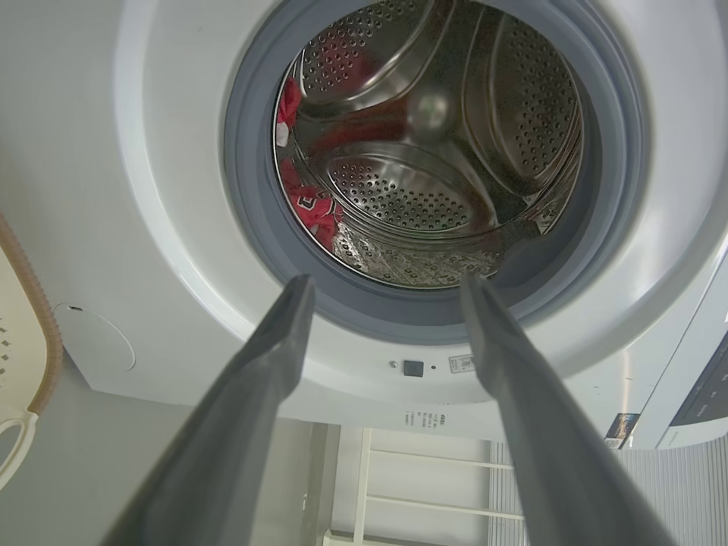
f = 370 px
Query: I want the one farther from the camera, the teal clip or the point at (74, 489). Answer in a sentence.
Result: I can't find the teal clip in this picture.
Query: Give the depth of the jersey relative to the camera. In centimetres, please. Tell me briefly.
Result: About 48.1 centimetres from the camera.
